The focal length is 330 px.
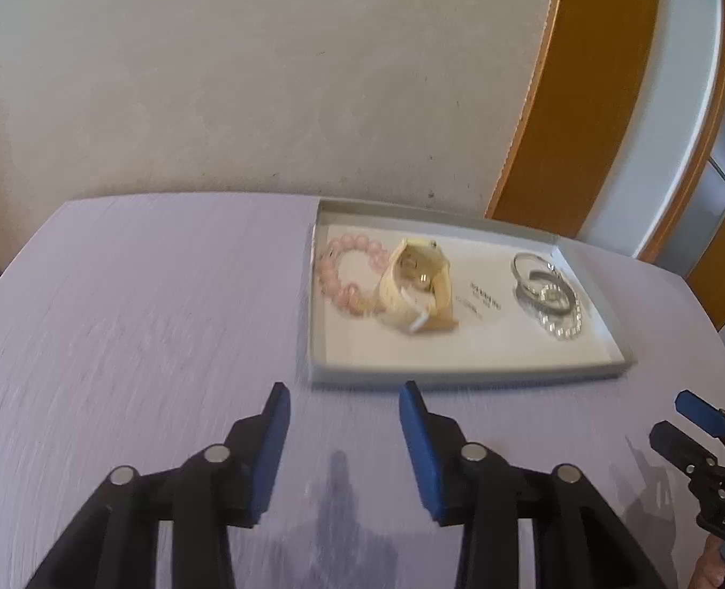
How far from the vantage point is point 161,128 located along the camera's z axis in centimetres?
30.3

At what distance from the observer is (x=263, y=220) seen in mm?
321

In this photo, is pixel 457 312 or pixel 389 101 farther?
pixel 389 101

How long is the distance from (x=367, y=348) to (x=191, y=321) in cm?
13.1

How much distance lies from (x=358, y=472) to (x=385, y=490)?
19 mm

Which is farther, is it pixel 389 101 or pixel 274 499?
pixel 389 101

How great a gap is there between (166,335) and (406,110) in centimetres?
32.3

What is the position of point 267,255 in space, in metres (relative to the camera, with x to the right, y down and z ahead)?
(-0.084, -0.035, 0.284)

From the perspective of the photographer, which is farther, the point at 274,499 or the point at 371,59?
the point at 371,59

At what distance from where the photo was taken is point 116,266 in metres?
0.245

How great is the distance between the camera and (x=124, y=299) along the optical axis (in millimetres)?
220

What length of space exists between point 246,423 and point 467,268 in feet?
0.895

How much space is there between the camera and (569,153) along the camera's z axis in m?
0.335

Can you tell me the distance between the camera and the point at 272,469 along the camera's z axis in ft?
0.271

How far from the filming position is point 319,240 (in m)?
0.296

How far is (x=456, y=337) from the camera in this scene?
24.7cm

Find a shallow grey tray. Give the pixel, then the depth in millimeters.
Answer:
(459, 377), 201 millimeters

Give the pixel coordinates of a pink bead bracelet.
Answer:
(342, 278)

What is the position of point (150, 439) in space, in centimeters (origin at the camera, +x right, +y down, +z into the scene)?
(-12.6, 8.5, 15.2)
